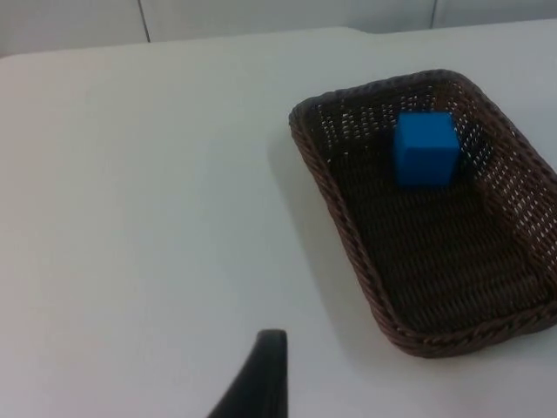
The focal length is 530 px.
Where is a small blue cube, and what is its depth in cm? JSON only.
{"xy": [426, 141], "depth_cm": 49.1}
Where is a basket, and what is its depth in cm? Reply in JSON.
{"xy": [453, 261], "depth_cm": 47.1}
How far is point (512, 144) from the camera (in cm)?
48.4
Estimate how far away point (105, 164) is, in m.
0.579
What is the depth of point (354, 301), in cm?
45.7
